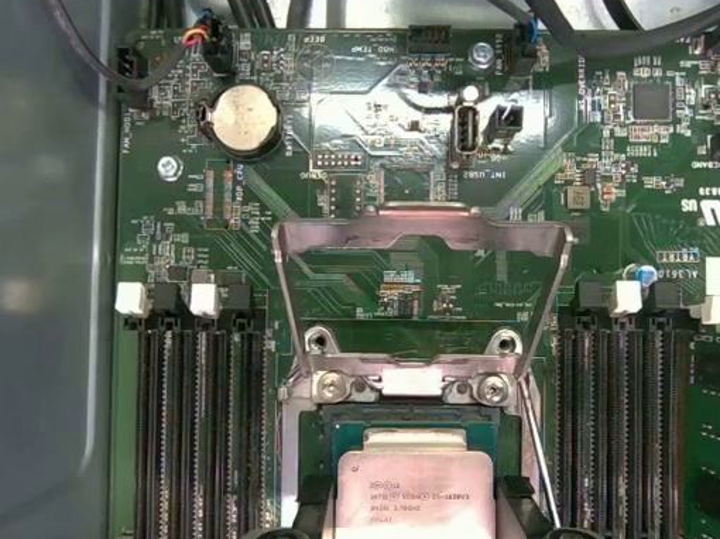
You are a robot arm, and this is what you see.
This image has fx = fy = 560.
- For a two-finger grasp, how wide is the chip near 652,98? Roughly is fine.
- 1 centimetre
